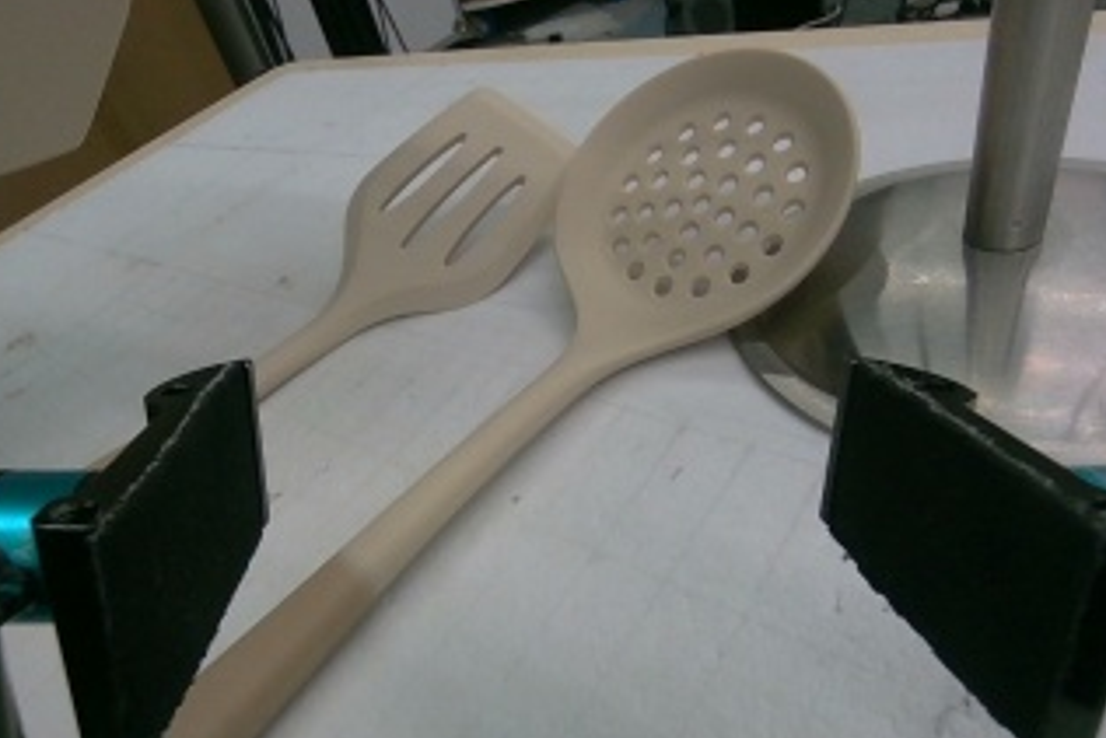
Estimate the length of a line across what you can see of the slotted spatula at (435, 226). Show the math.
Actual size ~ 15.4 cm
Edge pixels: (269, 393), (541, 121)
Size in pixels = sqrt((541 - 269)**2 + (393 - 121)**2) = 385 px
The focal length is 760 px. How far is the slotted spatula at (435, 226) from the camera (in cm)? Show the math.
Distance = focal length * actual size / size in pixels = 760 * 15.4 / 385 = 30.4 cm
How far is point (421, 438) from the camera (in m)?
0.246
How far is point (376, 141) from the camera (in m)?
0.468
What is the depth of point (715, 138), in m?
0.254
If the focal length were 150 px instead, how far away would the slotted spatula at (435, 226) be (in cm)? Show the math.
Distance = focal length * actual size / size in pixels = 150 * 15.4 / 385 = 6.0 cm
